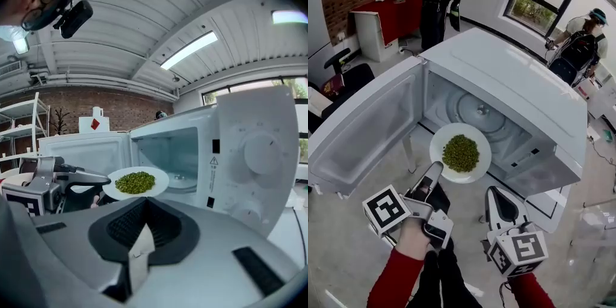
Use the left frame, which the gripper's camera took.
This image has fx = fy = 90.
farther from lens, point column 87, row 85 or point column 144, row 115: point column 144, row 115
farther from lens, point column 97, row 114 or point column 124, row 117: point column 124, row 117
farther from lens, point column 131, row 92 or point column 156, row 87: point column 156, row 87
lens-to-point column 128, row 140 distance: 1.1 ft
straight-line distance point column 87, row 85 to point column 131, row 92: 3.8 ft
